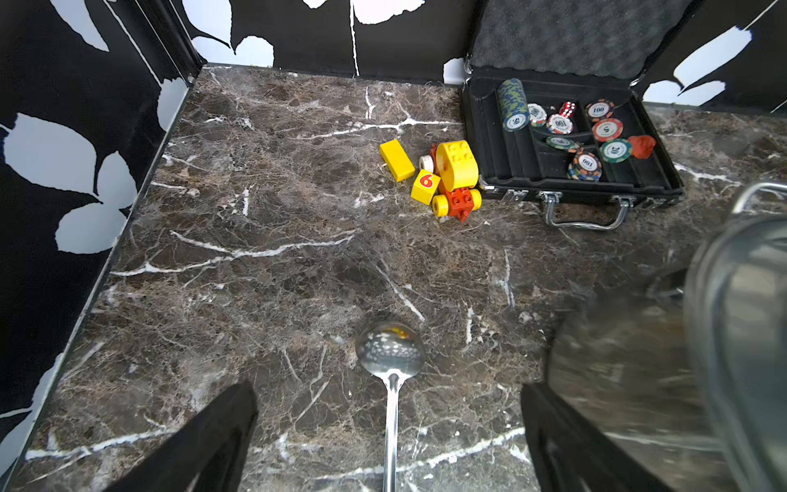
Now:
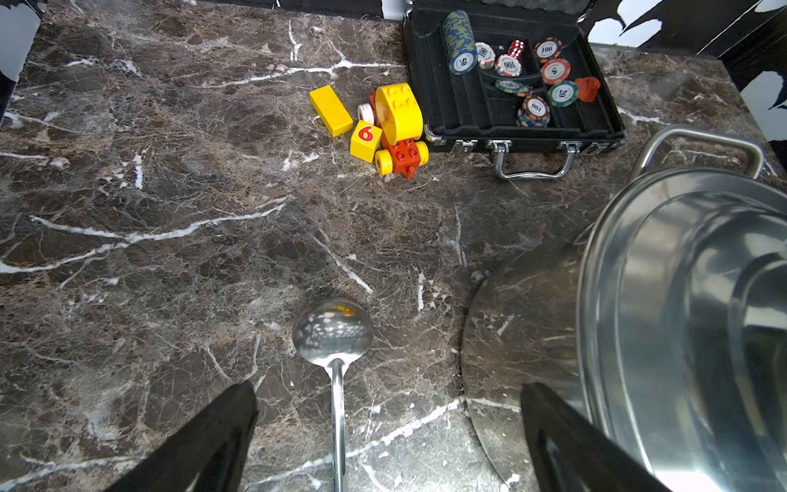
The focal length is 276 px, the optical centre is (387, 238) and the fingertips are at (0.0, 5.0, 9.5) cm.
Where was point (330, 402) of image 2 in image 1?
[382, 415]
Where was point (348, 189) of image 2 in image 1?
[407, 227]
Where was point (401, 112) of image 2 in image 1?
[459, 164]
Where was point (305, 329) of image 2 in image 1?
[366, 345]
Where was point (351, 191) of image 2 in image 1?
[410, 228]
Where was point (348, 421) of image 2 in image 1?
[398, 437]
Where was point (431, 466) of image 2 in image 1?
out of view
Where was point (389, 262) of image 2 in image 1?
[440, 295]
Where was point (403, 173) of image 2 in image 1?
[458, 216]
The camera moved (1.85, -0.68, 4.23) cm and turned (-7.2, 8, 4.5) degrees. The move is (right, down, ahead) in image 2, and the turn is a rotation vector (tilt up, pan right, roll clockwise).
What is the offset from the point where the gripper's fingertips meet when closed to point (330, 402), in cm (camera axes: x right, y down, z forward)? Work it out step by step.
Match in image 1: (382, 415)
Lens distortion: small
Without the rotation = (382, 415) rotated by (7.2, -8, -4.5) degrees = (357, 372)
Shift in y = 372 - 402 = -30 px
Pixels from centre = 372 - 238 = 134 px
Depth = (focal length * move down - pixels from centre * move ahead) / shift = (276 * (-0.68) - 134 * 4.23) / (-30) = (-187.68 - 566.82) / (-30) = -754.5 / (-30) = 25.1 cm
Right of the camera: about -5.2 cm
Down from the camera: about 13.9 cm
From the fingertips = (right, down, depth) - fingertips = (-5.2, 13.9, 25.1) - (0.0, 5.0, 9.5) = (-5.2, 8.9, 15.6) cm
Between the fingers? no
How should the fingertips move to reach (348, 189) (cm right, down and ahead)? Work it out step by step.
Match in image 1: (407, 227)
Lens distortion: small
Without the rotation = (407, 227) rotated by (7.2, -8, -4.5) degrees = (366, 192)
Shift in x = 366 - 348 = 18 px
Pixels from centre = 366 - 387 = -21 px
Depth = (focal length * move right - pixels from centre * move ahead) / shift = (276 * 1.85 - (-21) * 4.23) / 18 = (510.6 - (-88.83)) / 18 = 599.43 / 18 = 33.3 cm
Right of the camera: about -4.7 cm
Down from the camera: about -5.5 cm
From the fingertips = (right, down, depth) - fingertips = (-4.7, -5.5, 33.3) - (0.0, 5.0, 9.5) = (-4.7, -10.5, 23.8) cm
Between the fingers? no
